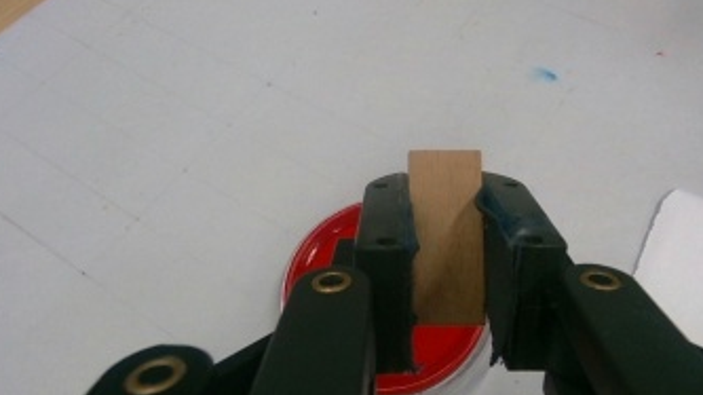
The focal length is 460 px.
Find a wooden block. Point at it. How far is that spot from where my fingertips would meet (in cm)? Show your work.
Where the fingertips would meet: at (438, 223), depth ≈ 10.8 cm
Wooden block: at (444, 172), depth ≈ 10.1 cm
Forward = object depth - fingertip depth = 10.1 - 10.8 = -0.7 cm
Right of the fingertips ≈ 0.1 cm
Down from the fingertips ≈ -1.1 cm
Distance = sqrt(forward^2 + right^2 + down^2) = sqrt((-0.7)^2 + 0.1^2 + (-1.1)^2) = 1.3 cm
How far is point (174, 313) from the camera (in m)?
0.18
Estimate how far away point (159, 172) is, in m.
0.21
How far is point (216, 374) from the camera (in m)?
0.06
